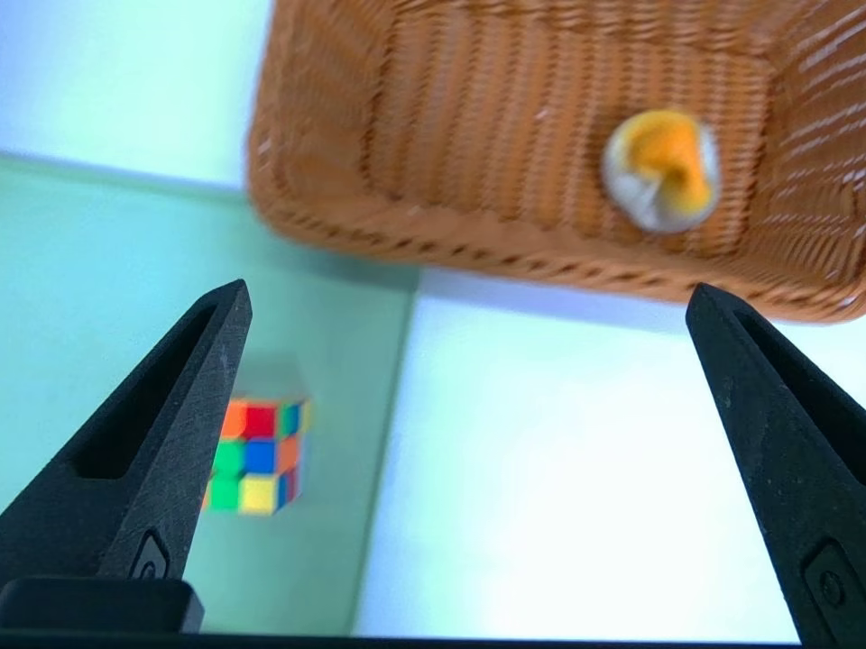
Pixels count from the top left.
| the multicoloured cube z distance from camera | 29.6 cm |
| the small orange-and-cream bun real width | 6.1 cm |
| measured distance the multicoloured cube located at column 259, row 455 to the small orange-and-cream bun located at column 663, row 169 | 26.2 cm |
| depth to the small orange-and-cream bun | 31.7 cm |
